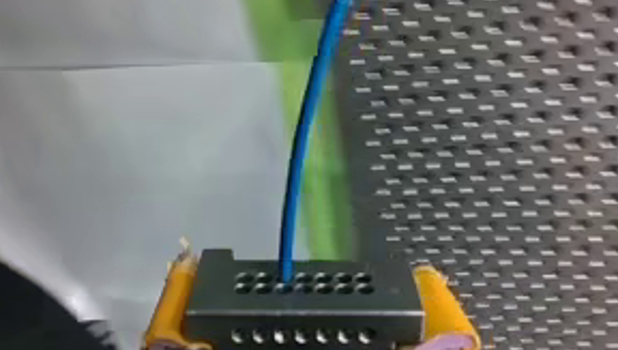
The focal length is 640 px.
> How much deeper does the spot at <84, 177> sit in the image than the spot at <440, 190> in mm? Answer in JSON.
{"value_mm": 123}
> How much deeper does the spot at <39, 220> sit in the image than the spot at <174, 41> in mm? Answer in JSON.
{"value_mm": 160}
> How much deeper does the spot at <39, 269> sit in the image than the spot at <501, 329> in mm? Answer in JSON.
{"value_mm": 184}
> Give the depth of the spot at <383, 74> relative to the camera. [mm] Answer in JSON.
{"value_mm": 443}
